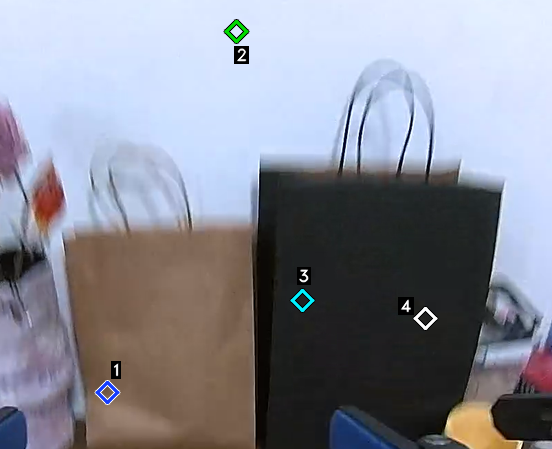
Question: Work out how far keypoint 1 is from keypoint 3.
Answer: approximately 10.2 inches

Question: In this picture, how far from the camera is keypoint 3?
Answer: approximately 20.1 inches

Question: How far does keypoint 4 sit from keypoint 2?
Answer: approximately 14.4 inches

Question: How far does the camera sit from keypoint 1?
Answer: approximately 22.0 inches

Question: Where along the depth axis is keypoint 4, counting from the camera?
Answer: approximately 21.3 inches

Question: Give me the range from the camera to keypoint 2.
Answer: approximately 20.5 inches

